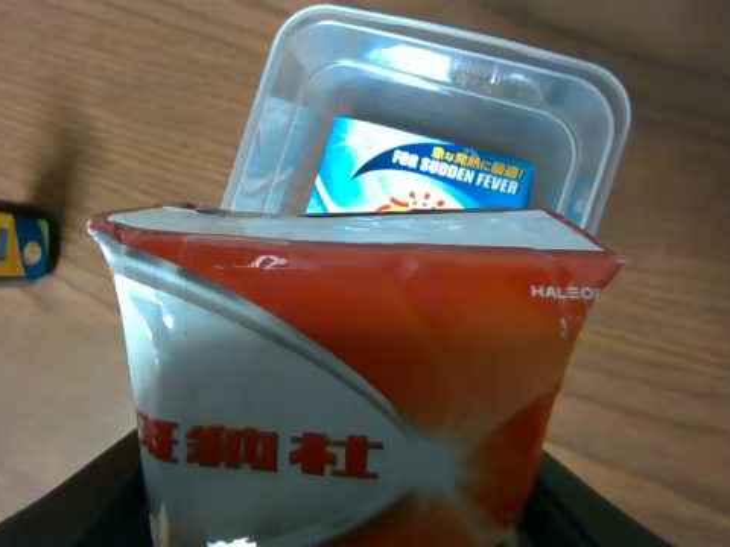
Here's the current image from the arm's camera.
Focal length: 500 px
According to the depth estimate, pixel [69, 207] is 0.30 meters from the camera.
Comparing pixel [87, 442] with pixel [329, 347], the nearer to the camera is pixel [329, 347].
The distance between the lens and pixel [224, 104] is 0.29 meters.
